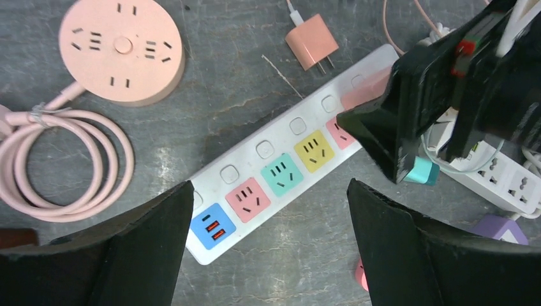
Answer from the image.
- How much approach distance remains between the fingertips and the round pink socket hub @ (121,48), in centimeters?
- 14.6 centimeters
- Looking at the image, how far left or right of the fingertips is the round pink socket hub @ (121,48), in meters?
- 0.133 meters left
